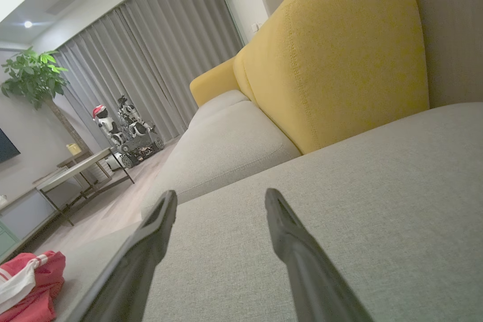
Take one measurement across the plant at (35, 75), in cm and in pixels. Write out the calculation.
Actual span ≈ 75.7 cm
Endpoints: (3, 95), (56, 64)
Span in the image = sqrt((56 - 3)^2 + (95 - 64)^2) = 61 px
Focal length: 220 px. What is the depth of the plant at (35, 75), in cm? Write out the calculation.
Depth = focal length * actual span / span in the image = 220 * 75.7 / 61 = 273.0 cm
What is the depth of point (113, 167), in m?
3.628
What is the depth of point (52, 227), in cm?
245.6
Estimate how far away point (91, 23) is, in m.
3.215
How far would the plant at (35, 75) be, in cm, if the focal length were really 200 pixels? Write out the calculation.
Depth = focal length * actual span / span in the image = 200 * 75.7 / 61 = 248.2 cm
